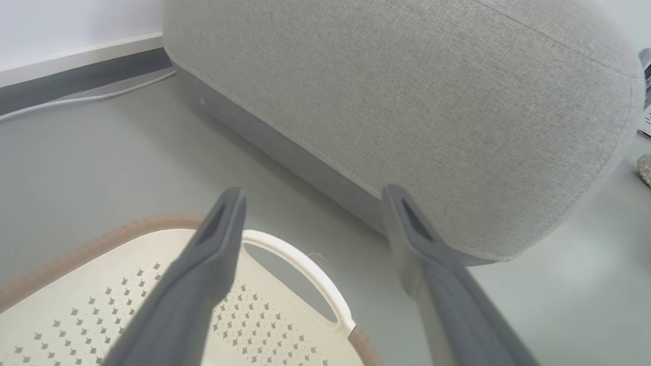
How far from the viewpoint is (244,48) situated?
0.39 m

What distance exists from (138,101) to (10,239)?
0.30 meters

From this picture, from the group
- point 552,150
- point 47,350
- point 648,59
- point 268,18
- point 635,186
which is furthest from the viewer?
point 648,59

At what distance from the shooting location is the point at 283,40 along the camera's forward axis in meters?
0.36

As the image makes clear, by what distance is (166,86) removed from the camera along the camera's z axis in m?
0.62

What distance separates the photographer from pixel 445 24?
28.9cm

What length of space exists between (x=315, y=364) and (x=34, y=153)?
0.45 meters

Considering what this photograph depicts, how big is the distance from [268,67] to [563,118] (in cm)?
29.4

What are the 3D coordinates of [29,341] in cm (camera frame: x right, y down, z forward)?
(-19.7, 10.6, 21.9)

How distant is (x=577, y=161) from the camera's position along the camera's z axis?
0.29 metres

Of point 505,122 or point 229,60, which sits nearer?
point 505,122

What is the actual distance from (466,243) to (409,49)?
208 mm

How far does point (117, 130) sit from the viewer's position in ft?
1.65

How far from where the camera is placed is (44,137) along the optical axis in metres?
0.45

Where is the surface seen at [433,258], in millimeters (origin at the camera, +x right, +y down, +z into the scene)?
(25, 18, 80)

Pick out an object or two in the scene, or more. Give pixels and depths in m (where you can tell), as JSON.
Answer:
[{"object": "seat", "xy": [404, 45], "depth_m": 0.305}, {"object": "cable", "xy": [12, 114]}]

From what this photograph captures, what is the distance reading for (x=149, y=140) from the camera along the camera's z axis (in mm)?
509

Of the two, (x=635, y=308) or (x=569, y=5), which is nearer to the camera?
(x=569, y=5)
